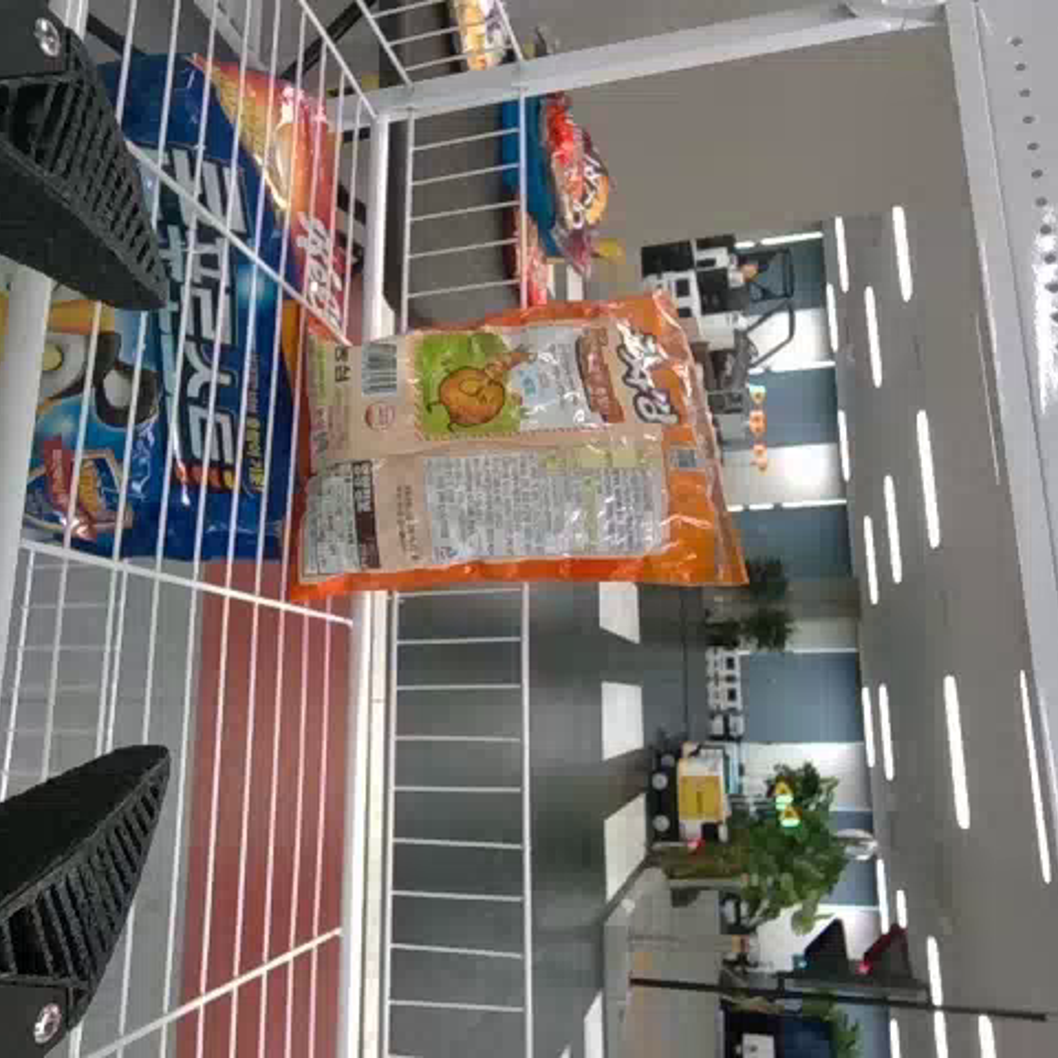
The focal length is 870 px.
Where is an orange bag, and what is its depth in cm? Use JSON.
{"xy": [530, 441], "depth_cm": 42.3}
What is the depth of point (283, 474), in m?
0.47
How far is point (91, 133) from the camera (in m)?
0.13
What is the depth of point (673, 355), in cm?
46.5
